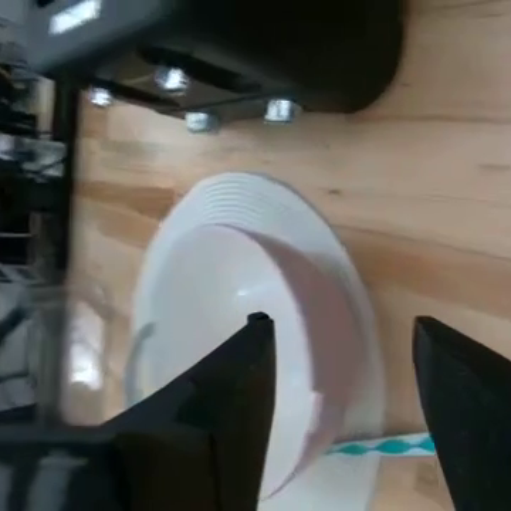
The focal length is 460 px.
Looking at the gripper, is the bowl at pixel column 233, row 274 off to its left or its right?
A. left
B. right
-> A
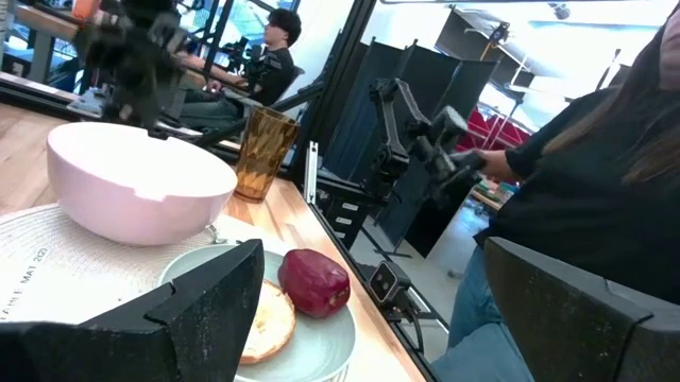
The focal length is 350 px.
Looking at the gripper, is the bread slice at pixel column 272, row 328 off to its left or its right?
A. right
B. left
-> B
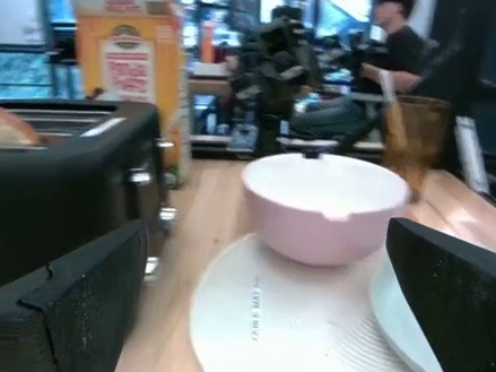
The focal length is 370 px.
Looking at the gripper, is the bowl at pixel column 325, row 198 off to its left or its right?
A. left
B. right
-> B
